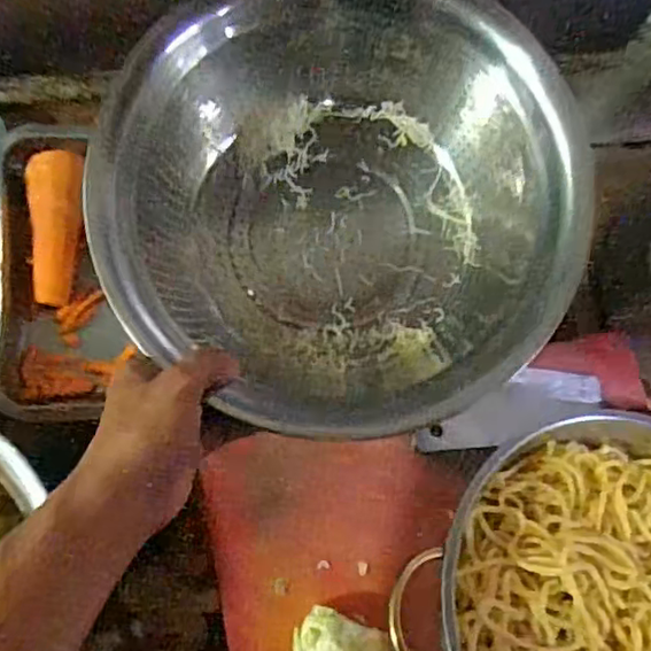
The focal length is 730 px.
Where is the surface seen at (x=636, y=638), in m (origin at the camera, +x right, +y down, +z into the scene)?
(0.214, 0.216, 0.499)

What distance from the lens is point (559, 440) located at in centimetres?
57.1

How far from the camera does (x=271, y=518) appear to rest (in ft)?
1.950

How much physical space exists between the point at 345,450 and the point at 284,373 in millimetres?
102

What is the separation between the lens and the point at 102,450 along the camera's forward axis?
371 mm

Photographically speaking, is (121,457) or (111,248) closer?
(121,457)

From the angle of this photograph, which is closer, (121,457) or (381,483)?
(121,457)

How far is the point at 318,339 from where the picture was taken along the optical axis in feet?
1.855

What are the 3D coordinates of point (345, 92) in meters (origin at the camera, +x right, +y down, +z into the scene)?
(0.015, -0.187, 0.597)

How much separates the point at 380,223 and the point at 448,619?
0.299m

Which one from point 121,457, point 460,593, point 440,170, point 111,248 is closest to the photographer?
point 121,457

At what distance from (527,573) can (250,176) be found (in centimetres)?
36.8

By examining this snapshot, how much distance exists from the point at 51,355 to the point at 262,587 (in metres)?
0.270

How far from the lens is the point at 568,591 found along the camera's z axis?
51.3 centimetres

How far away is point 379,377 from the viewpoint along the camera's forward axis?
55.7cm

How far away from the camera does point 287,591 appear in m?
0.590

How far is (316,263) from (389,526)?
0.231m

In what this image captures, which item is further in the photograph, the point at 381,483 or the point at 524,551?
the point at 381,483

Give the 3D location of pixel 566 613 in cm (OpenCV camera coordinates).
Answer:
(17.0, 20.4, 51.1)

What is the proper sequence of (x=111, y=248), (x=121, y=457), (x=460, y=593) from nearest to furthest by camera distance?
(x=121, y=457) → (x=111, y=248) → (x=460, y=593)

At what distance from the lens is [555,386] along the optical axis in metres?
0.677

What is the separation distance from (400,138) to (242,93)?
0.130 metres

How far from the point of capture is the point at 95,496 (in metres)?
0.360
